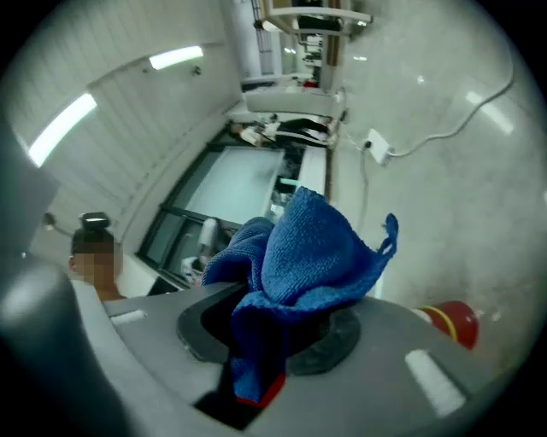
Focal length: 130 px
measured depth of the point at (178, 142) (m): 2.03
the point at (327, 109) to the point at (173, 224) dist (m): 3.48
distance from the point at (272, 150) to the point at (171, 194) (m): 2.05
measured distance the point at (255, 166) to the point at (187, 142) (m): 1.51
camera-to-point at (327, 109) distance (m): 1.97
